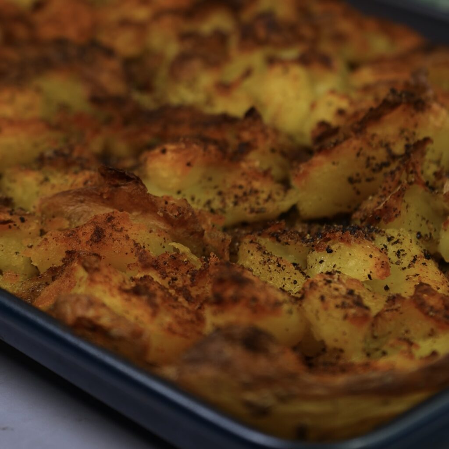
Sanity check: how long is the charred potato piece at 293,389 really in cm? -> It's 7.0 cm long.
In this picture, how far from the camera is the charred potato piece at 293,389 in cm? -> The depth is 33.2 cm.
